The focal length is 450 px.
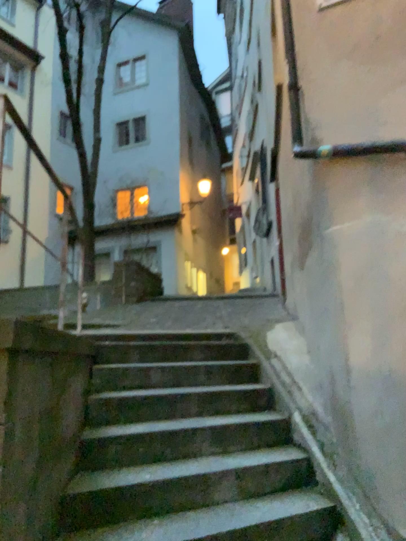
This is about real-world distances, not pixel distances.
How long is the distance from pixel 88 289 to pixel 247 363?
4.96ft

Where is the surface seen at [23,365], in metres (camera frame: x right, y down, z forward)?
(-0.61, 0.35, 1.55)

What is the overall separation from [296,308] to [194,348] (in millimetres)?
1098

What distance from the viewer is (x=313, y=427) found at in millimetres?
3004

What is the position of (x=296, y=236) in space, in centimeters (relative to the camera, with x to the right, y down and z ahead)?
(83, -25, 401)

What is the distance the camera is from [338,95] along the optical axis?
284cm

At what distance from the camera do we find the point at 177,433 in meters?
2.80

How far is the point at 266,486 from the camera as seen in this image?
256cm

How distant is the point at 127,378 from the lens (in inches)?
129

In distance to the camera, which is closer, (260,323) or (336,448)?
(336,448)

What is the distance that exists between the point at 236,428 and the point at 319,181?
171cm

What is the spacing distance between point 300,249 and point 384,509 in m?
2.19

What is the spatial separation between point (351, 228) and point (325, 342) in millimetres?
733

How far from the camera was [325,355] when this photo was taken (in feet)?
9.35

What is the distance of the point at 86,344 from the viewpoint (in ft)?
8.88

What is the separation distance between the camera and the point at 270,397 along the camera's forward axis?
3373mm

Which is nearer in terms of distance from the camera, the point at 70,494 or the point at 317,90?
the point at 70,494

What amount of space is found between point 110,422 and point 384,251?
1898mm

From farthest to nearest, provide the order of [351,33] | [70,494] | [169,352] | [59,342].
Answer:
1. [169,352]
2. [351,33]
3. [70,494]
4. [59,342]

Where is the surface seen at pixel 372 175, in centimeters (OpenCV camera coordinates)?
(100, -52, 265)

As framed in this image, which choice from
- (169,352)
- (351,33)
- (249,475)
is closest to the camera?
(249,475)

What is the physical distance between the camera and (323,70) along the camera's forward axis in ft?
9.60

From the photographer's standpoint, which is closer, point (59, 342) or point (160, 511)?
point (59, 342)
